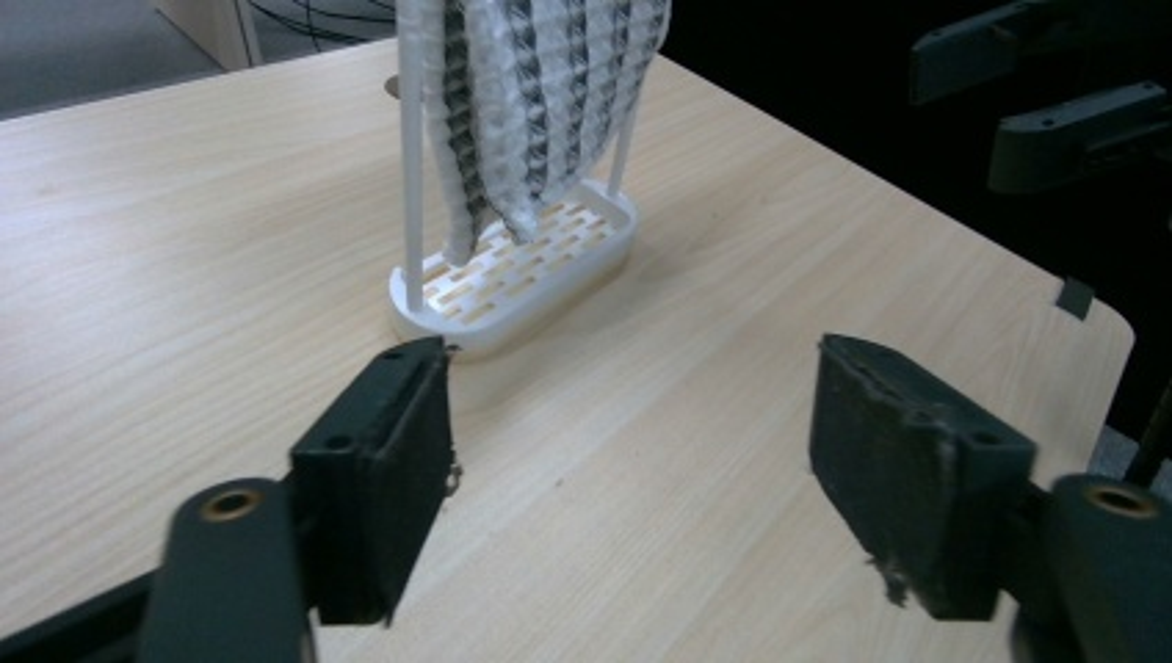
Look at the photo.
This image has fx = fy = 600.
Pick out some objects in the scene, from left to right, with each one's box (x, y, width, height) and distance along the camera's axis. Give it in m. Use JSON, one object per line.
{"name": "white towel rack", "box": [390, 0, 249, 359], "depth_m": 0.321}
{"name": "gray patterned towel", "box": [420, 0, 249, 265], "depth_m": 0.212}

